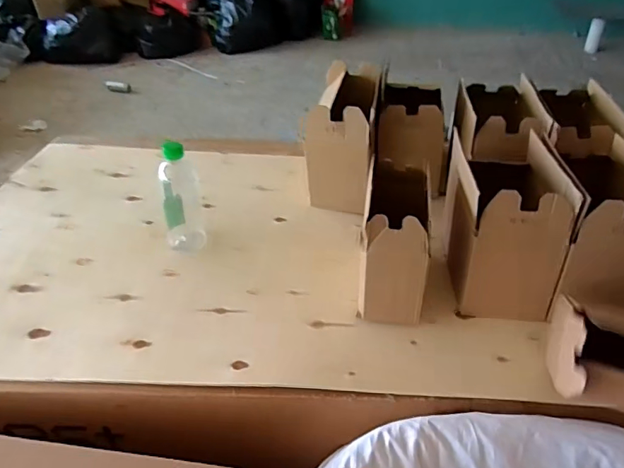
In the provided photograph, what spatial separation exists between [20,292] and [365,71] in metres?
0.752

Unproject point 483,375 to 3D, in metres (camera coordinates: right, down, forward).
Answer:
(0.236, 0.194, 0.648)

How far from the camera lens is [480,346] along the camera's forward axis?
2.257 feet

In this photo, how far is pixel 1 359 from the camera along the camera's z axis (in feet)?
2.360

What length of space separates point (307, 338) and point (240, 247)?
0.249m

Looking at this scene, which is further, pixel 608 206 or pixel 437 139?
pixel 437 139

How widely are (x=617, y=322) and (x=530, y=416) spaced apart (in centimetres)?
18.4

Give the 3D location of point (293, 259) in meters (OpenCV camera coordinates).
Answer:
(-0.031, 0.045, 0.854)

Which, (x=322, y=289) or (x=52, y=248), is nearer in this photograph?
(x=322, y=289)

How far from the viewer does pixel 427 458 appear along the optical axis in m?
0.592

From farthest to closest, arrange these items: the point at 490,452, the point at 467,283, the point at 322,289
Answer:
1. the point at 322,289
2. the point at 467,283
3. the point at 490,452

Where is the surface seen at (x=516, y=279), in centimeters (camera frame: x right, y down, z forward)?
(30.2, 6.7, 69.2)

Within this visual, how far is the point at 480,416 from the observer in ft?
1.966

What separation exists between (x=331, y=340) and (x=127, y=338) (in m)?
0.300

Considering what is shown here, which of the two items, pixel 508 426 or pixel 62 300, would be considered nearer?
pixel 508 426

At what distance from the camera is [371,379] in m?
0.652

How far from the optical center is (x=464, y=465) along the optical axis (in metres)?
0.581

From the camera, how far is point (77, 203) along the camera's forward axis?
3.299ft

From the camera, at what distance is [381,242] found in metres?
0.659

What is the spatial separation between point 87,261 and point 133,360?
10.12 inches

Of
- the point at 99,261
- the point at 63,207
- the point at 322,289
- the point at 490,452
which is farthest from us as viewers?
the point at 63,207

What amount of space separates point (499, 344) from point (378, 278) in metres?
0.205

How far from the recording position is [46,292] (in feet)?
2.691
